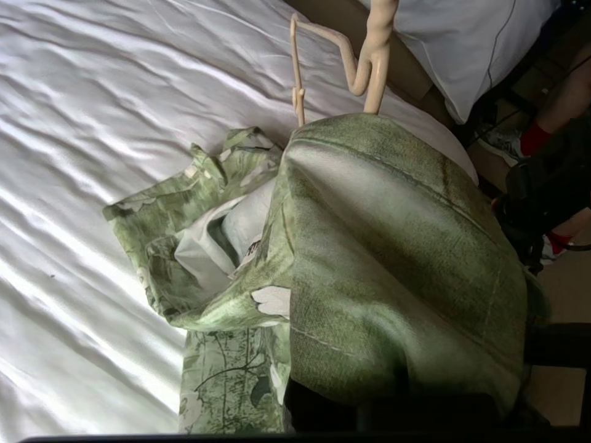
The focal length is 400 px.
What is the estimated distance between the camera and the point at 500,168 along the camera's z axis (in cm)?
152.1

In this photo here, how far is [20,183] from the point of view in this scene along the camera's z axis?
48.5 centimetres

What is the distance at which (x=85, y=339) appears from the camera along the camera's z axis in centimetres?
42.6

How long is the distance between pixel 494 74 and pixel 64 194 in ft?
3.725

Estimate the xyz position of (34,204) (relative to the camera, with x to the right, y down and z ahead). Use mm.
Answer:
(-292, -19, 478)

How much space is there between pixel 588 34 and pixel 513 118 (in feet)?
1.373

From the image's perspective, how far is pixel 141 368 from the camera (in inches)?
16.82

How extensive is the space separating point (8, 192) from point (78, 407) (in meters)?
0.251

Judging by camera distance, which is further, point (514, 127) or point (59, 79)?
point (514, 127)

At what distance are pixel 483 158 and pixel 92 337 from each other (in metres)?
1.501

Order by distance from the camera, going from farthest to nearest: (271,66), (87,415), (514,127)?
(514,127), (271,66), (87,415)

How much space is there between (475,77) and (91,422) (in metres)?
1.208

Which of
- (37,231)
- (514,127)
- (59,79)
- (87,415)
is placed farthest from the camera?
(514,127)

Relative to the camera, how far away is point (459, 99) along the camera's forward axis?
4.007 feet

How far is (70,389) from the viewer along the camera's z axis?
0.402 metres

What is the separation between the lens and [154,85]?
580 mm

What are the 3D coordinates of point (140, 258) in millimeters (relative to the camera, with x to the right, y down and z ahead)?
(-169, 41, 457)

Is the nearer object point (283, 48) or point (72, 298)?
point (72, 298)

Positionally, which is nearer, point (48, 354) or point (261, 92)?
point (48, 354)

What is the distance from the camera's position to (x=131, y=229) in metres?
0.475

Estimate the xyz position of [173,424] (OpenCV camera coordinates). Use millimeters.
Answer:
(-121, 204, 408)

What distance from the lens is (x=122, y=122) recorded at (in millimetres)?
547

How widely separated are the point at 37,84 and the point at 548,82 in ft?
4.854
